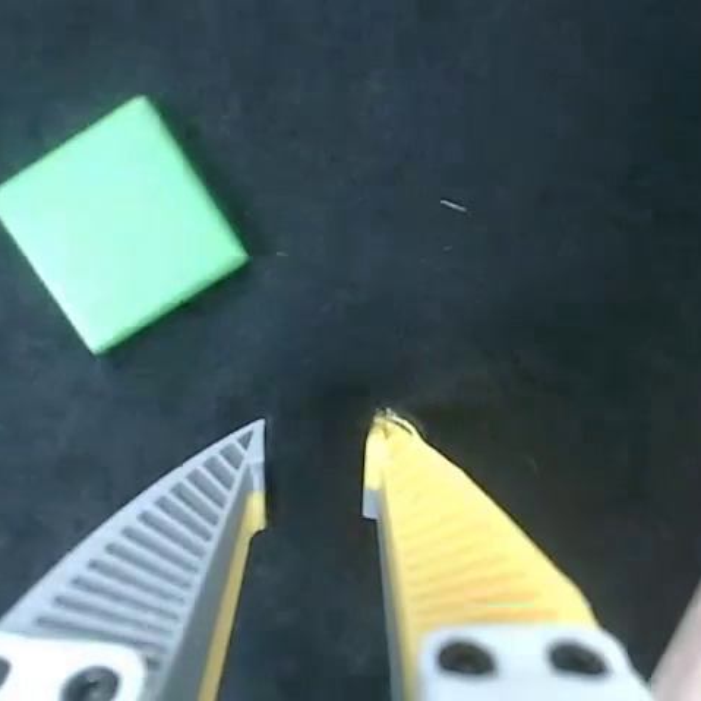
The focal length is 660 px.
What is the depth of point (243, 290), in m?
0.135
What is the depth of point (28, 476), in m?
0.139
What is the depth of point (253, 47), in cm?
12.9
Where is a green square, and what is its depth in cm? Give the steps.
Position in the image: (116, 221)
Edge pixels: (63, 144), (172, 309)
Apparent size = √((172 - 63)² + (309 - 144)²) = 198 px
True size ≈ 3.5 cm
Depth = focal length × true size / apparent size = 660 × 3.5 / 198 = 11.7 cm
